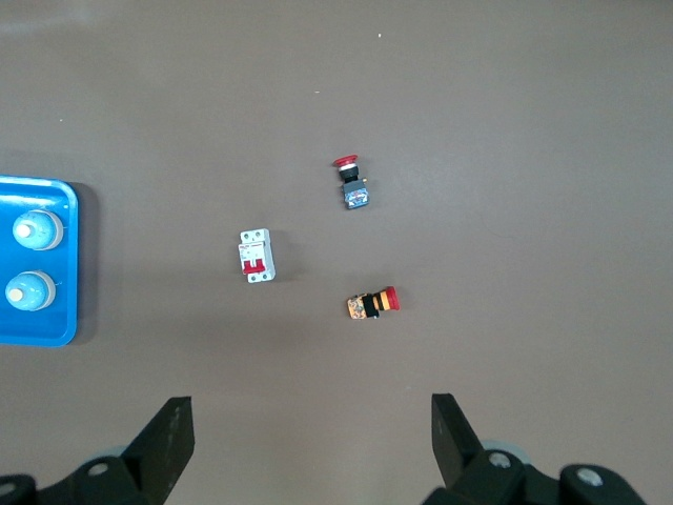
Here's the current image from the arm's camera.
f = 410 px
the spot at [578, 66] distance to camera (cm):
61.9
distance camera to the spot at [371, 34] (cm):
61.9
measured distance the spot at [285, 93] to the spot at [578, 66] (cm):
45.3
Distance (the spot at [394, 28], the spot at [404, 227]) (cm):
30.4
estimated depth of the spot at [248, 487] (cm):
69.0
measured distance the spot at [371, 34] to the spot at [248, 487] (cm):
76.6
distance from camera to the spot at [394, 28] (cm):
61.7
